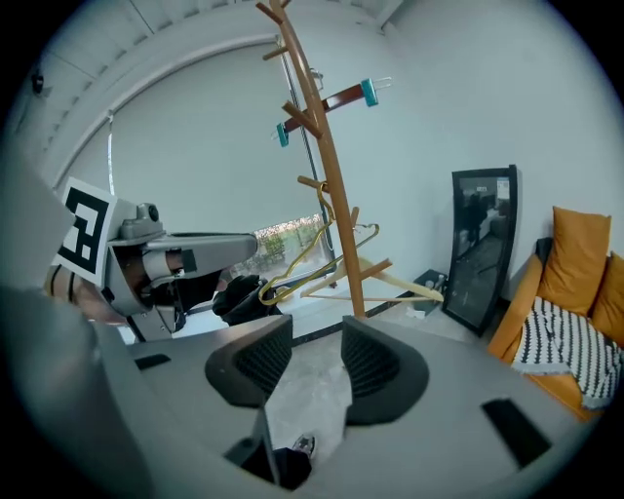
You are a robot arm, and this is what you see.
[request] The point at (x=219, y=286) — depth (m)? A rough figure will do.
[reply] 0.16
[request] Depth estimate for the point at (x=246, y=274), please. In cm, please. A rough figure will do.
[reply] 127
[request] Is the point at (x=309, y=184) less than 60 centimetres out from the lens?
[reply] Yes.
